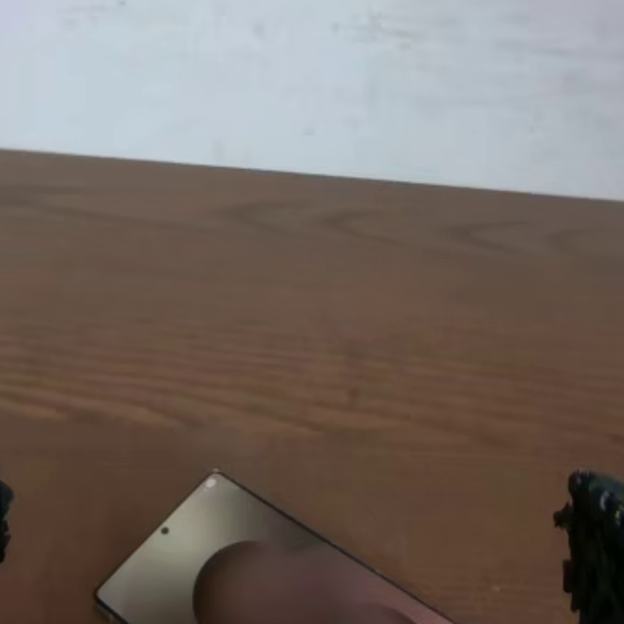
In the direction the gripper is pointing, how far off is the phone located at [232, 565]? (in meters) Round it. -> Still 0.10 m.
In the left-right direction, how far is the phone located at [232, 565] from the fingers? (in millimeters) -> I'd say 26 mm to the left.
